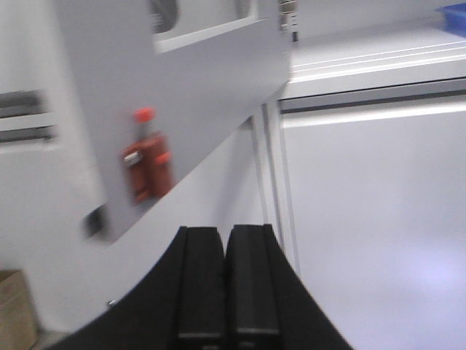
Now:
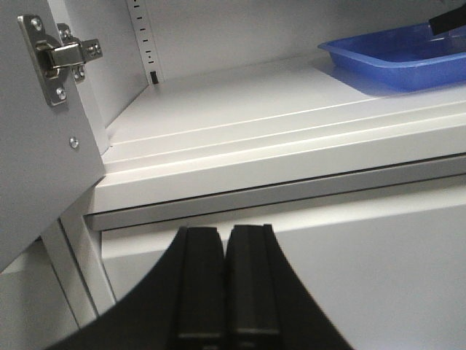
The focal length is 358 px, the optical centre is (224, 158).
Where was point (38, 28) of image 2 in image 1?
out of view
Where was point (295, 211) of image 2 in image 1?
[407, 106]
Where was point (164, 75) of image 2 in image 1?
[302, 34]
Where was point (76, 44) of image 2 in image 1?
[291, 0]
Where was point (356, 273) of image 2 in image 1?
[443, 148]
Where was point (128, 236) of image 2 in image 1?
[298, 117]
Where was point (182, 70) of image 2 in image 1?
[317, 30]
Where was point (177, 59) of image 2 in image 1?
[314, 21]
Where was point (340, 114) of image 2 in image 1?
[445, 48]
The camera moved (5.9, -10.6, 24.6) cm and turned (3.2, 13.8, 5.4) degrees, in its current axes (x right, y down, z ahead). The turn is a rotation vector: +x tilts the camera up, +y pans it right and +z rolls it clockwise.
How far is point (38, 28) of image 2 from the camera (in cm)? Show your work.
In image 1: out of view, so can't triangulate
Depth ≈ 24.2 cm
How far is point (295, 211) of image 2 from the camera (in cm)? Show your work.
In image 1: (407, 106)
Lens distortion: small
With the camera's turn undone = (407, 106) rotated by (-3.2, -13.8, -5.4) degrees = (304, 118)
Shift in y = 118 − 211 = -93 px
Pixels from centre = 118 − 158 = -40 px
Depth = (focal length × move down − pixels from centre × move ahead) ÷ shift = (358 × (-10.6) − (-40) × 24.6) ÷ (-93) = (-3794.8 − (-984)) ÷ (-93) = -2810.8 ÷ (-93) = 30.2 cm
